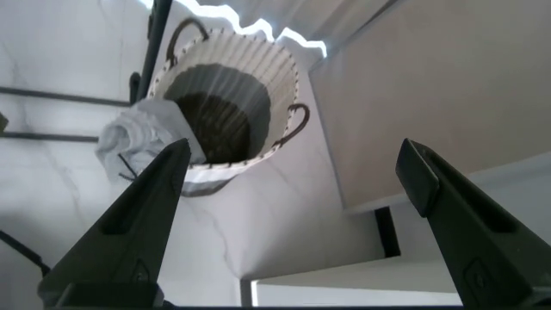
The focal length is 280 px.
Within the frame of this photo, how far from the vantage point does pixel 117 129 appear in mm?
492

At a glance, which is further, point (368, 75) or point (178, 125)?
point (368, 75)

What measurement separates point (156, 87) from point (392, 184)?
968mm

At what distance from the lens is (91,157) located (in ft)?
2.876

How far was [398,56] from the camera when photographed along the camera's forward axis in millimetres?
1164

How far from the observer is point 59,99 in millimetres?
886

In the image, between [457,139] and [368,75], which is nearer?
[457,139]

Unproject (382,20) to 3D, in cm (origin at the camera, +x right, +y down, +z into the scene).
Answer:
(49.0, -59.9, 123.8)

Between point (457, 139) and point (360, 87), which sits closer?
point (457, 139)

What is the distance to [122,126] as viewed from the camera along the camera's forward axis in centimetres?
46.4

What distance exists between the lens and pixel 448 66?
1008mm

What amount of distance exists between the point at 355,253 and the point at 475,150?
67.0 cm

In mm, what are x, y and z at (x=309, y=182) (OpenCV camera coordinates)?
(166, 128, 1283)

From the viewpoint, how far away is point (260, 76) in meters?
0.930

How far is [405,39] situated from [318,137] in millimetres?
564

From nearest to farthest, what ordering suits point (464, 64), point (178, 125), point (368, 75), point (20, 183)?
point (178, 125) < point (20, 183) < point (464, 64) < point (368, 75)

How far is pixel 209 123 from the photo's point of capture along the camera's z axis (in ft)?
3.602

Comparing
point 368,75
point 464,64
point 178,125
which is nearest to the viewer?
point 178,125

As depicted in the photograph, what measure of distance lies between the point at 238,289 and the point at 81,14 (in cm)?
115.0

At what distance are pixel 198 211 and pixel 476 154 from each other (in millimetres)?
970

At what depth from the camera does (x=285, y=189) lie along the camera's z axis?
1204mm

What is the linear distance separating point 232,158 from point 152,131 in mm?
596

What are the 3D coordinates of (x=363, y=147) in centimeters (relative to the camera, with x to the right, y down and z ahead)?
(41.2, -3.0, 126.9)
